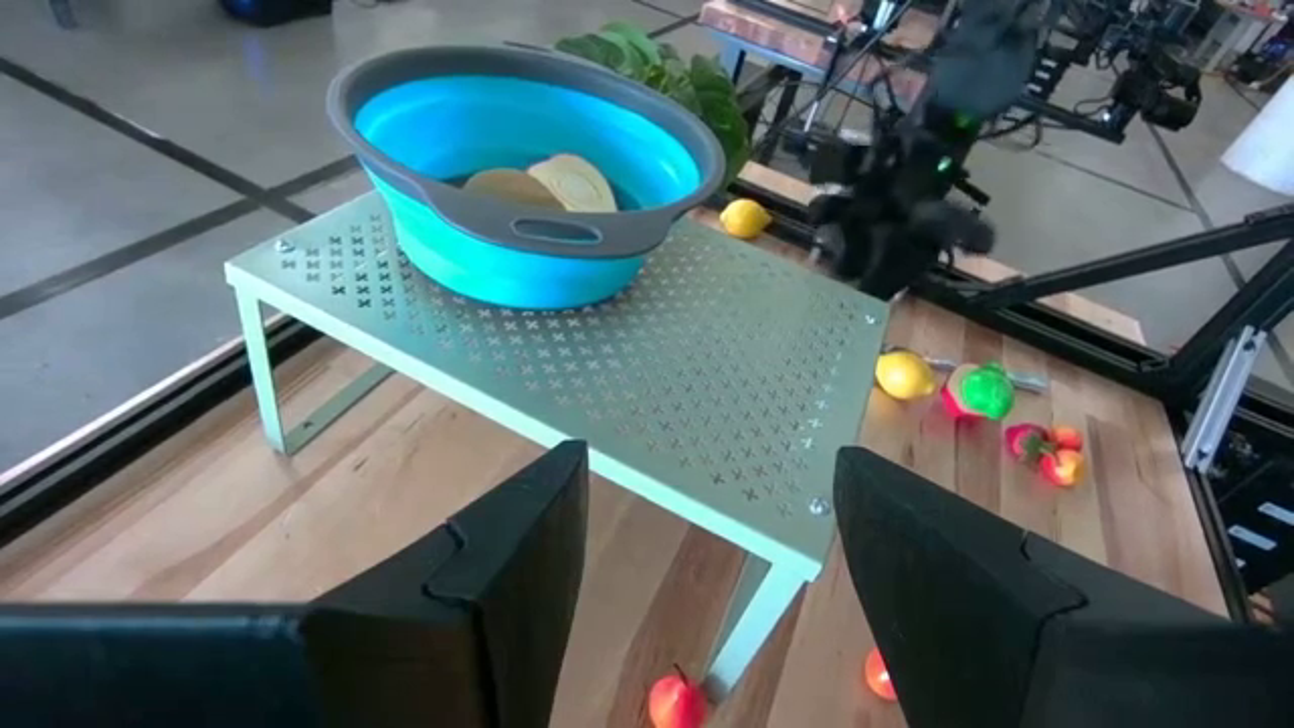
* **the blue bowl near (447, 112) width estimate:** 164 millimeters.
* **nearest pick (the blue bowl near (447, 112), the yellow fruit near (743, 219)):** The blue bowl.
